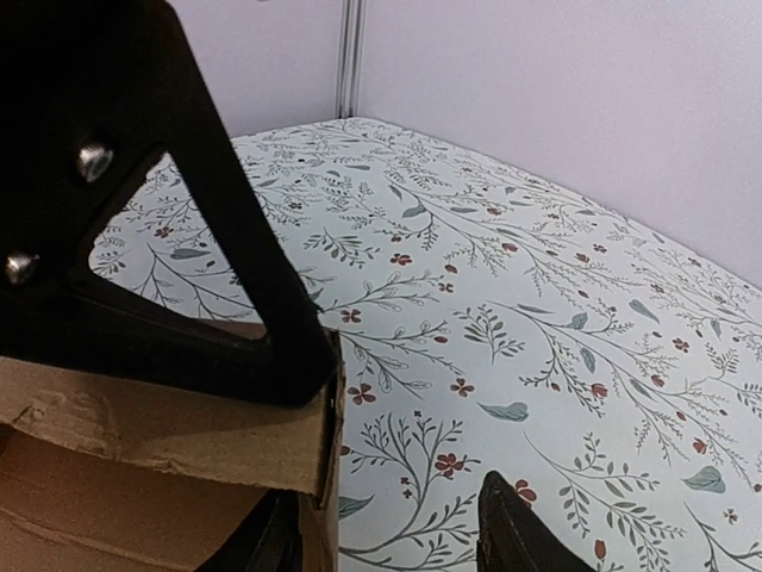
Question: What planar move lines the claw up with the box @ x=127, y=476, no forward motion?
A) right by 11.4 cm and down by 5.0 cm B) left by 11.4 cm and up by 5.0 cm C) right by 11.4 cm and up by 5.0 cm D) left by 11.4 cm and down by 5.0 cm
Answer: D) left by 11.4 cm and down by 5.0 cm

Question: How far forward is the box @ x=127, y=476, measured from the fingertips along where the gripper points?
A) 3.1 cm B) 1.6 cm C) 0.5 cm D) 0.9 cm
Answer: A) 3.1 cm

